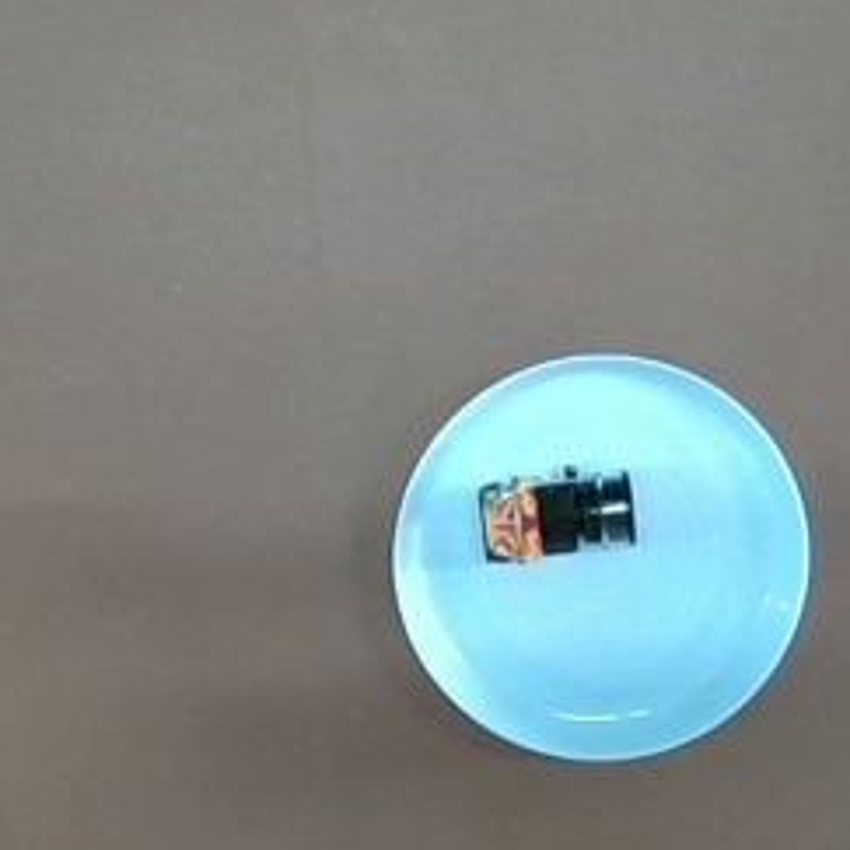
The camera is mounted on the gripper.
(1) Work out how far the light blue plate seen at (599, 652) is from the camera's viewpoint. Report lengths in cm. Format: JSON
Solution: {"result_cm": 62.2}
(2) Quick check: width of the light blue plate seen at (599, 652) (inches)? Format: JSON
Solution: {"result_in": 7.3}
